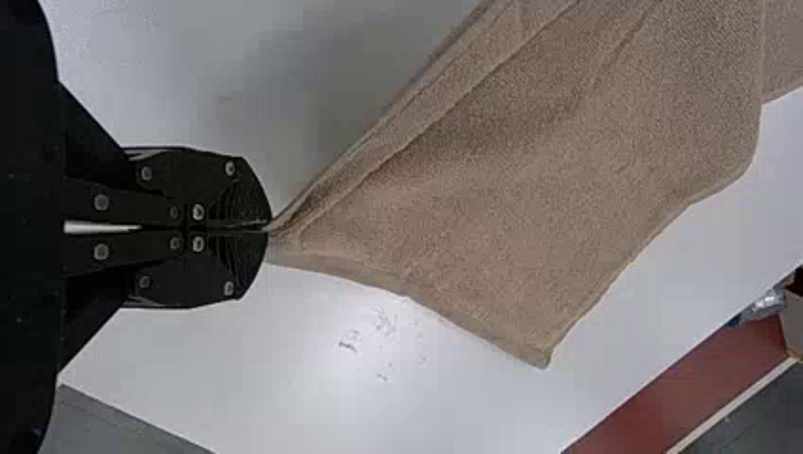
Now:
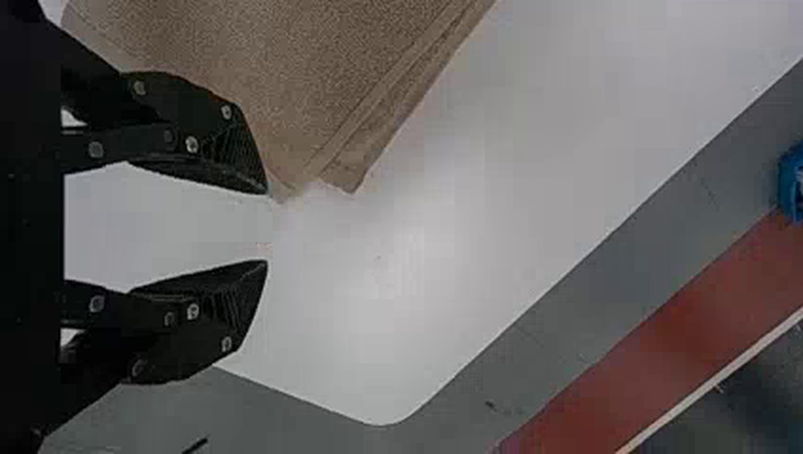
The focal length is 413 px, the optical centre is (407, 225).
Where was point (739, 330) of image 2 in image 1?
[679, 419]
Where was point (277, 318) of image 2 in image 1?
out of view
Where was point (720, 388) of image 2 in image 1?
out of view
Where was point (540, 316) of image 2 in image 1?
hidden
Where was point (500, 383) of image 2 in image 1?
out of view
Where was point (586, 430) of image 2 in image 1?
out of view
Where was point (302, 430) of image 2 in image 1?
out of view
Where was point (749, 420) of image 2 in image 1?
out of view
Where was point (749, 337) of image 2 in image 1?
[686, 426]
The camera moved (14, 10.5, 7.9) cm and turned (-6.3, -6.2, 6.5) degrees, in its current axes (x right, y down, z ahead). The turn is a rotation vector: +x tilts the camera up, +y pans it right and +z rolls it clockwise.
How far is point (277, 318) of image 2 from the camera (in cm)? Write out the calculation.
Match in image 1: out of view, so can't triangulate
Estimated depth ≈ 32.7 cm
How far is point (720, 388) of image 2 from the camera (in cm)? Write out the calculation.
Match in image 1: out of view, so can't triangulate
Estimated depth ≈ 236.9 cm
